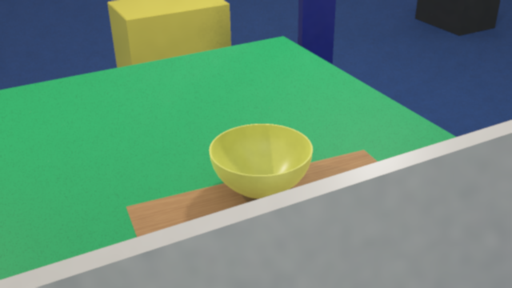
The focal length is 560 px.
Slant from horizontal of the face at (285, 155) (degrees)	53
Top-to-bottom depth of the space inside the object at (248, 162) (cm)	9
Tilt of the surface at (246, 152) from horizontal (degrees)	54
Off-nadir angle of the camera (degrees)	60
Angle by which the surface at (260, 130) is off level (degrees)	82
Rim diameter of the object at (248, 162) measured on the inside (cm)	20
